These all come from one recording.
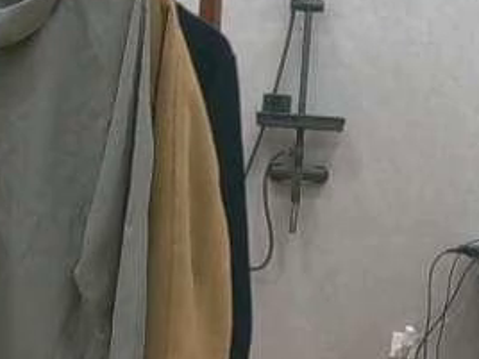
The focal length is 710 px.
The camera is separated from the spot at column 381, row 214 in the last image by 8 ft.
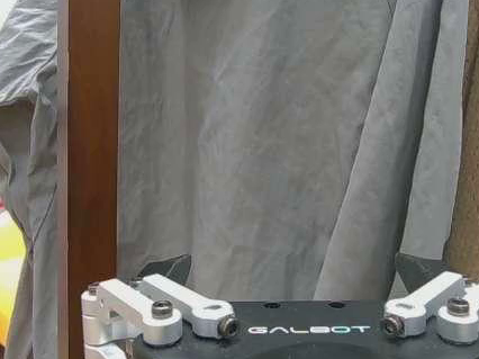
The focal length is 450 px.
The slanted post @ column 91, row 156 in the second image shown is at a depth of 1 ft.
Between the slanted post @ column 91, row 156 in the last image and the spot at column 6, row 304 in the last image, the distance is 4 ft.
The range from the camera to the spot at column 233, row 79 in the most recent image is 1 ft.
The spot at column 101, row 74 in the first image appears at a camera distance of 3 ft.
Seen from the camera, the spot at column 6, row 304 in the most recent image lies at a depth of 4 ft.
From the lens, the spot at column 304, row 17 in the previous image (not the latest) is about 8 ft away.
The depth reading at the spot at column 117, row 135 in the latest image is 1 ft.
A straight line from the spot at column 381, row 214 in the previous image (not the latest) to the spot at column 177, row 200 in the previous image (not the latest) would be 5 ft long.
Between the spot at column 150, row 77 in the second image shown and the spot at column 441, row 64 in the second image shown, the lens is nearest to the spot at column 441, row 64 in the second image shown.
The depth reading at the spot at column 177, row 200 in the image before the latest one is 3 ft.
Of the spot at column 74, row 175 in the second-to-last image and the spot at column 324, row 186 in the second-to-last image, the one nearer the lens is the spot at column 74, row 175 in the second-to-last image.
